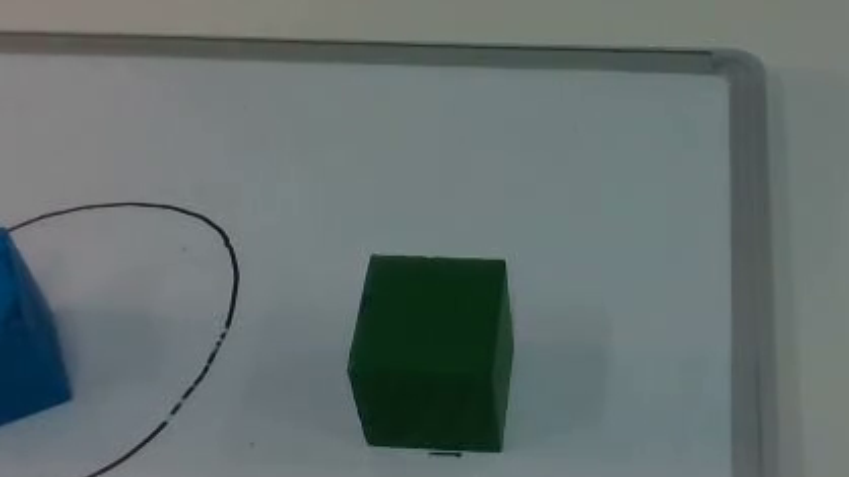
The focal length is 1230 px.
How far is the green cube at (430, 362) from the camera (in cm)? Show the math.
Real span ~ 6.6 cm
Edge pixels: (426, 447), (435, 258)
Span in pixels = sqrt((435 - 426)**2 + (447 - 258)**2) = 189 px
Depth = focal length * real span / span in pixels = 1230 * 6.6 / 189 = 43.0 cm
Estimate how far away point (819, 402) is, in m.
0.445
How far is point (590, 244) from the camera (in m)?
0.497
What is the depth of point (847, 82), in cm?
56.1
